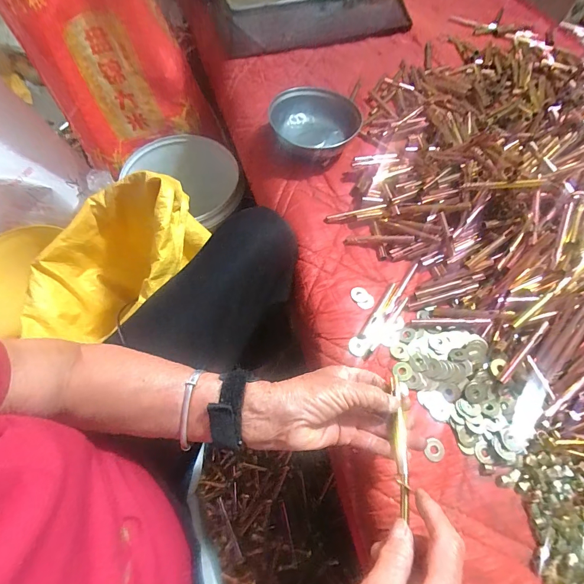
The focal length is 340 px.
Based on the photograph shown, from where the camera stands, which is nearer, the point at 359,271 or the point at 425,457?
the point at 425,457

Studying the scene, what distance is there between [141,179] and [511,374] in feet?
1.858

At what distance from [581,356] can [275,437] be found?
34.7cm

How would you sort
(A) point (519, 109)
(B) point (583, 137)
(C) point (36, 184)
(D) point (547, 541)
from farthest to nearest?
(C) point (36, 184) → (A) point (519, 109) → (B) point (583, 137) → (D) point (547, 541)

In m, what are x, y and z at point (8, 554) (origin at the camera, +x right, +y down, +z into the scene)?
(-0.149, 0.138, 0.181)

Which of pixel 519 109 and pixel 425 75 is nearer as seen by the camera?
pixel 519 109

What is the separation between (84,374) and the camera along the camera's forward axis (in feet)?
0.979

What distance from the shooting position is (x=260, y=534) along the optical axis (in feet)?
2.014

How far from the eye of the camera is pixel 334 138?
562 mm

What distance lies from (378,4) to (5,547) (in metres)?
0.865

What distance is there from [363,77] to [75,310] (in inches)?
27.04

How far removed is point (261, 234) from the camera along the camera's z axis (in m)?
0.438

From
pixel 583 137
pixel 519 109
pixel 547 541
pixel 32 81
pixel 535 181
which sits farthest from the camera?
pixel 32 81

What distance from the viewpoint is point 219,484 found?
66.1 centimetres

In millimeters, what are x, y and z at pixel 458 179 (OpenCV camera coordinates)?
(225, -151, 464)

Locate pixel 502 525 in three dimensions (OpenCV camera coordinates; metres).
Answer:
(0.202, 0.225, 0.331)

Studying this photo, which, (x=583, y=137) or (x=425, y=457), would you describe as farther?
(x=583, y=137)

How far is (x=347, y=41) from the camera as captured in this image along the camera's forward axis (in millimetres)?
699

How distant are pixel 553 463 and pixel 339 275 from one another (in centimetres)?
30.0

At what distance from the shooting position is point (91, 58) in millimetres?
681

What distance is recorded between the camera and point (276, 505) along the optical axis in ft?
2.056

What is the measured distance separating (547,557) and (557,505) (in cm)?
4.6

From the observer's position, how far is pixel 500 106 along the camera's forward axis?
1.960 feet
